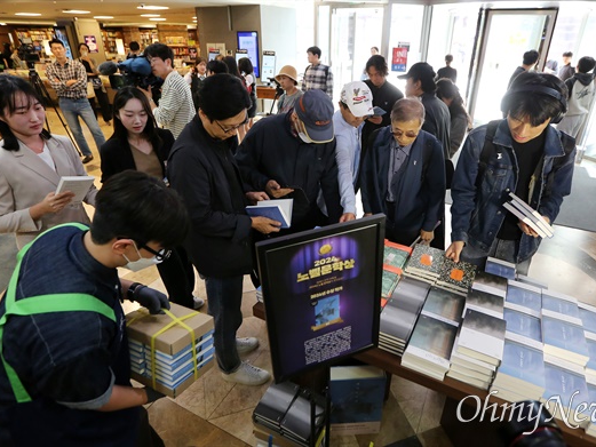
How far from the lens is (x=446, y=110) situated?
3.28 meters

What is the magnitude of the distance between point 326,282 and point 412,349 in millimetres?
469

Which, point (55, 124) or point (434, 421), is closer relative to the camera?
point (434, 421)

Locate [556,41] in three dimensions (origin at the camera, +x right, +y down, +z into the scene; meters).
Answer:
(5.43, -3.82, 7.51)

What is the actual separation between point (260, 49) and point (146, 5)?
9.08ft

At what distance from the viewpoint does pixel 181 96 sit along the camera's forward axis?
353 cm

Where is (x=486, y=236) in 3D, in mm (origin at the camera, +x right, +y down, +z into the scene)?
(1076, 72, 2050)

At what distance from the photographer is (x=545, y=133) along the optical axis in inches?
71.7

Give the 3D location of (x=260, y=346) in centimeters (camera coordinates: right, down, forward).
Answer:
(-25, 82, 244)

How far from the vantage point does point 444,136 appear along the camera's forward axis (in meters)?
3.25

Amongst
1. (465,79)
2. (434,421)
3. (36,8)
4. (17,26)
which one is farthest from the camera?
(17,26)

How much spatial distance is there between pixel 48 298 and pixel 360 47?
982 cm

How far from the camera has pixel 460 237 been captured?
1903mm

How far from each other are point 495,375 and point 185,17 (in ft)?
49.5

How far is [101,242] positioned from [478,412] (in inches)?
52.4

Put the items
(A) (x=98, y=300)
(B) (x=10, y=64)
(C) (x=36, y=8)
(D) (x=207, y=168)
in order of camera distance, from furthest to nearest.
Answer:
(B) (x=10, y=64) > (C) (x=36, y=8) > (D) (x=207, y=168) > (A) (x=98, y=300)

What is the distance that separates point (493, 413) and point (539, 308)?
20.3 inches

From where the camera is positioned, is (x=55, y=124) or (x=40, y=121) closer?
(x=40, y=121)

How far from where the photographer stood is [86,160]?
5882 millimetres

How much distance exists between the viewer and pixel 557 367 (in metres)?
1.25

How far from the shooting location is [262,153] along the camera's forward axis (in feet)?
6.87

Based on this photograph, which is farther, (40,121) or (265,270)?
(40,121)

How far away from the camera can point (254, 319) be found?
8.91 feet
